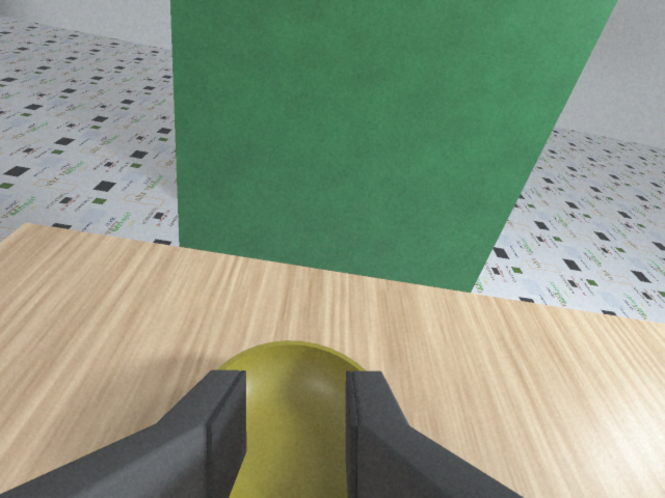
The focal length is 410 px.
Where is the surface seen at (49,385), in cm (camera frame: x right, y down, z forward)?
(-14.3, 6.9, 20.5)

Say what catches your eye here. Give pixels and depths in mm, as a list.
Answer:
- bowl (293, 420): 210 mm

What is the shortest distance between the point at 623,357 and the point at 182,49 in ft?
2.02

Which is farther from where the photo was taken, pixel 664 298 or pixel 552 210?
pixel 552 210

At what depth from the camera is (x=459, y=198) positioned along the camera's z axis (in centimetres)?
68.9

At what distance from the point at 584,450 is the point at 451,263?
54.7cm

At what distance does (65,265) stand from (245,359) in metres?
0.16

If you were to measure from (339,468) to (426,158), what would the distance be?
0.54 meters

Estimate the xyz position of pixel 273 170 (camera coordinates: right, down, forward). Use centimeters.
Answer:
(-9.6, -12.8, 66.6)

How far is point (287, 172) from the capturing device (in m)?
0.67

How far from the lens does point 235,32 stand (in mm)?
552

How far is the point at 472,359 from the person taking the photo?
274mm

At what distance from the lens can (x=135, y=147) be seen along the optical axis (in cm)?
224.8

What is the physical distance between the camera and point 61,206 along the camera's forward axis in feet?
5.53

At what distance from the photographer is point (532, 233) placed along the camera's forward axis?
2.29 metres

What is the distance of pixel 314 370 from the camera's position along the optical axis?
0.743ft

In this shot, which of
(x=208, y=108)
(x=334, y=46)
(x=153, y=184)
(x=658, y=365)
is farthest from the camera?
(x=153, y=184)

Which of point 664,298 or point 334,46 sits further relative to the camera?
point 664,298
